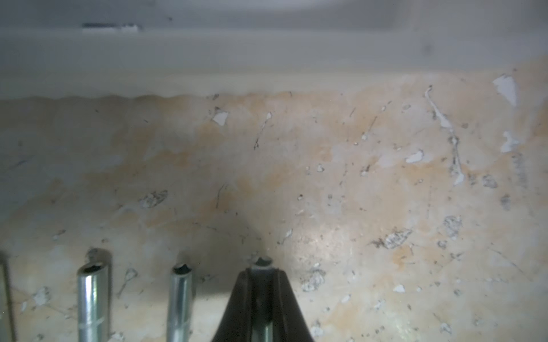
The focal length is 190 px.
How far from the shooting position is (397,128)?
0.353 feet

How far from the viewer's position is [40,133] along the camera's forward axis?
0.094 m

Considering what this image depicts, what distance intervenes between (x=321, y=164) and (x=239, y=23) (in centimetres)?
7.8

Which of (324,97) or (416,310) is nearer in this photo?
(324,97)

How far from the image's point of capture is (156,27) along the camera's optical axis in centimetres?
9.0

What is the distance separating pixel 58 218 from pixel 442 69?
21.9cm

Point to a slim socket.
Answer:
[262,262]

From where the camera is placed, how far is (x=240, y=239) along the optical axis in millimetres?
108

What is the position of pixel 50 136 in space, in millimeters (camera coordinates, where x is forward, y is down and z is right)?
(94, -16, -107)

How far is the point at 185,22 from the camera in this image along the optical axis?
0.091 m

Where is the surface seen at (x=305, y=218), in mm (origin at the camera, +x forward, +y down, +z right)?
(110, 25, 22)

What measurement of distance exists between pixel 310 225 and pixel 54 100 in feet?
0.469

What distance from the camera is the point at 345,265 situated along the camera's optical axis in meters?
0.115

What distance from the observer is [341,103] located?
0.339 ft

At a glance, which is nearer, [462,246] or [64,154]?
[64,154]

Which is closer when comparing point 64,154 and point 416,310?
point 64,154

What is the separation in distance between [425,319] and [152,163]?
7.44 inches

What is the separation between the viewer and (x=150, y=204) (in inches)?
4.02
